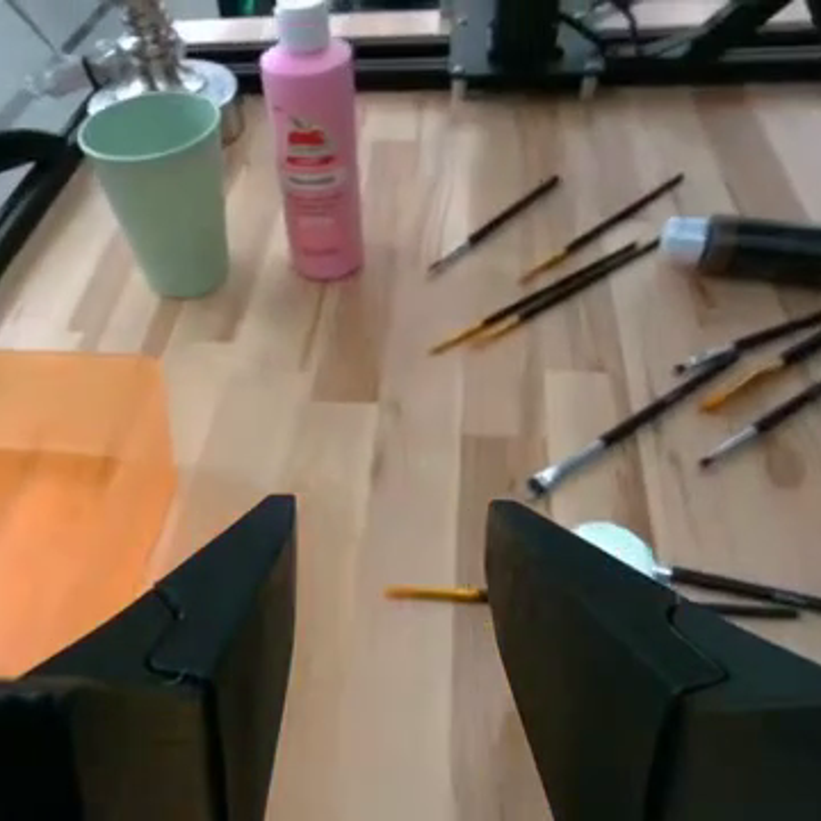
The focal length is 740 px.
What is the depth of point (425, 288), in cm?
46.7
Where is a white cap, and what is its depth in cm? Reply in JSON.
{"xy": [685, 229], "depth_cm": 44.5}
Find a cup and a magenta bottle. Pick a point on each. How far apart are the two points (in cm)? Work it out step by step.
Cup: pixel (174, 156), depth: about 40.0 cm
Magenta bottle: pixel (306, 64), depth: about 38.4 cm
Gap across the image: about 8.4 cm
Depth gap = 40.0 - 38.4 = 1.6 cm
Total distance = sqrt(gap across the image^2 + depth gap^2) = sqrt(8.4^2 + 1.6^2) = 8.6 cm
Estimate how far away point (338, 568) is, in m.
0.338
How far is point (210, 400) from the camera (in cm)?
41.8
